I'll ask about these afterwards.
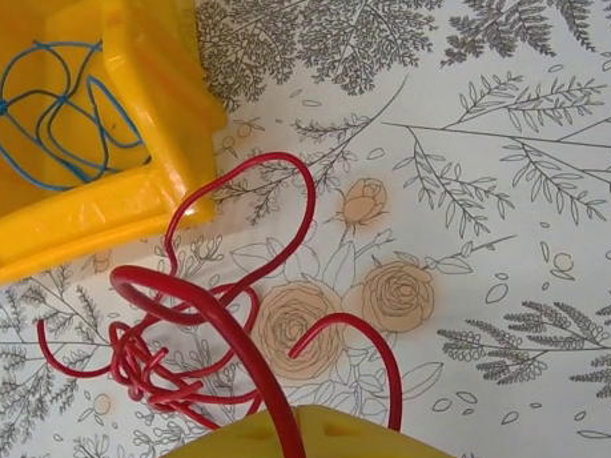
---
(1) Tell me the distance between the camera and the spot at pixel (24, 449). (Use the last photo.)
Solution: 23.4 centimetres
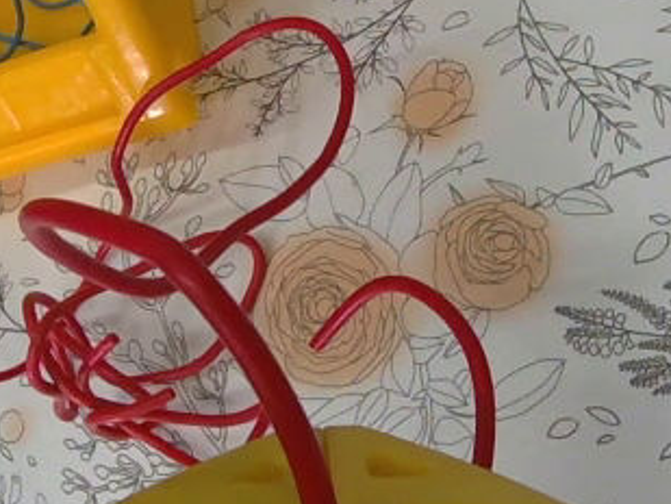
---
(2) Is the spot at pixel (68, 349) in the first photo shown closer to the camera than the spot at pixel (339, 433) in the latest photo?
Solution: Nope
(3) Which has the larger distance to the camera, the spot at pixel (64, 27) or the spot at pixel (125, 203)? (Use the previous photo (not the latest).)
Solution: The spot at pixel (64, 27)
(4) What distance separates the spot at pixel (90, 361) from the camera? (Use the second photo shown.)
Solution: 19.5 centimetres
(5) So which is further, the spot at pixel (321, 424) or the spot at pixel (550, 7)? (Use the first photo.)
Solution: The spot at pixel (550, 7)
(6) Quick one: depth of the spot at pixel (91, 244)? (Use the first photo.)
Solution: 20.9 centimetres
